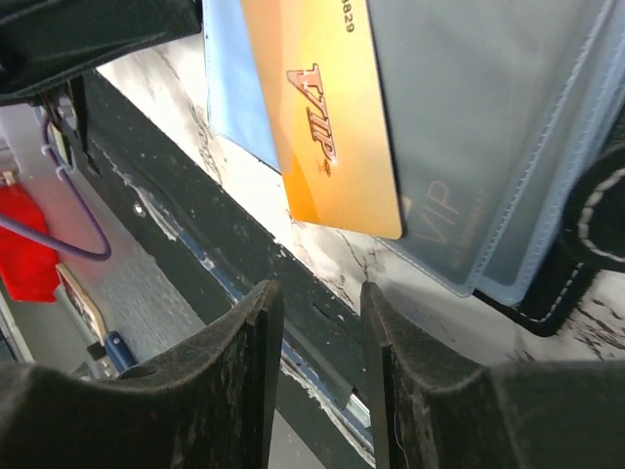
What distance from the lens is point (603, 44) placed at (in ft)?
0.23

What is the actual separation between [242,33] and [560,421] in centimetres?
14.3

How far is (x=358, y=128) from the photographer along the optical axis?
0.12 m

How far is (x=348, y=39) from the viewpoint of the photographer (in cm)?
10.7

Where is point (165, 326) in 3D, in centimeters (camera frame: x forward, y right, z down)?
(38.4, -13.1, 8.3)

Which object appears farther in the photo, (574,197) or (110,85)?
(110,85)

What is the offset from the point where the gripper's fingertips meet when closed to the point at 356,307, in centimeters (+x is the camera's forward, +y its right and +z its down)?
(1.7, 1.5, 0.9)

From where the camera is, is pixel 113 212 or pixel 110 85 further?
pixel 113 212

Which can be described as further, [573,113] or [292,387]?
[292,387]

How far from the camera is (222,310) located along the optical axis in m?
0.27

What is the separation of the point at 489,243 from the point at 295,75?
2.94 inches

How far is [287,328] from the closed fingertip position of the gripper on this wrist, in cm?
7.5

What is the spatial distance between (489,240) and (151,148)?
0.22 metres

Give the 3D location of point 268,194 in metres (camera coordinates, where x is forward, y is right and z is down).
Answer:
(0.184, -0.019, -0.017)

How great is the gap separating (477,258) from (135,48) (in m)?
0.14

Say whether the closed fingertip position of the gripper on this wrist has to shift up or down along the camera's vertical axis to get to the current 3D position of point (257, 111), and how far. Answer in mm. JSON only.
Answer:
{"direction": "up", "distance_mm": 63}

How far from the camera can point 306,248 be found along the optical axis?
0.18m

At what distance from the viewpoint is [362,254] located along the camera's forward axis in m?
0.15

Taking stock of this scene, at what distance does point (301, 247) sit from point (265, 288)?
0.05 metres

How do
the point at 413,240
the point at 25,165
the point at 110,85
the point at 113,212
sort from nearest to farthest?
the point at 413,240 → the point at 110,85 → the point at 113,212 → the point at 25,165

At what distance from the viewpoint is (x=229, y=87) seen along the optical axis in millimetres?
158

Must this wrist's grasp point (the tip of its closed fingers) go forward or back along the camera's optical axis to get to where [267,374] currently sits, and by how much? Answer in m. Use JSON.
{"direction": "back", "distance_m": 0.035}

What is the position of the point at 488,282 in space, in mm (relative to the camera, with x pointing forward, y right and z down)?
(105, 45, 12)

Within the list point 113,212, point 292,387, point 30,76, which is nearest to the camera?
point 30,76

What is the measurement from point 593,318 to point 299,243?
0.11m

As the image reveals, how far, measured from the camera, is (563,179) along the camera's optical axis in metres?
0.08

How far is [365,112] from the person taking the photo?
111 millimetres
